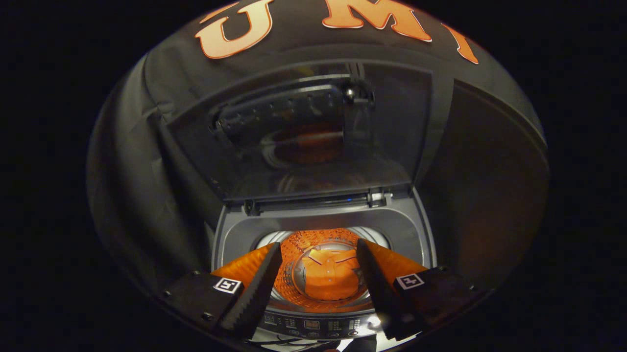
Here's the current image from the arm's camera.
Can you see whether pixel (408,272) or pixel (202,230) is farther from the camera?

pixel (202,230)

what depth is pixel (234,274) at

about 8.3 cm

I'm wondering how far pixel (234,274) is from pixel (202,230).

about 60.1 cm

